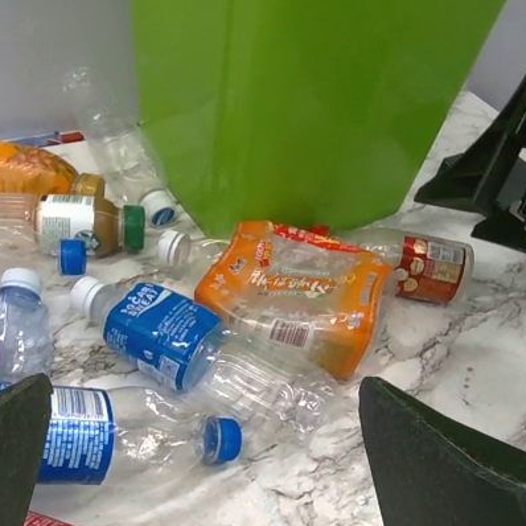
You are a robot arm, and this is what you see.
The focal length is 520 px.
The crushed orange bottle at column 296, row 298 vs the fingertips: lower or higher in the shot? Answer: higher
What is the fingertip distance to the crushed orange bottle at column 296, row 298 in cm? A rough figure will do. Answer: 27
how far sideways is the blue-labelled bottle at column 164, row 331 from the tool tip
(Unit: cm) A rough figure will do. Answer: left 4
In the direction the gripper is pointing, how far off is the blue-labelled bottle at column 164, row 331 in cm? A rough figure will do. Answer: 15
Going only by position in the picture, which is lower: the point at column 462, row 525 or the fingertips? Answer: the point at column 462, row 525
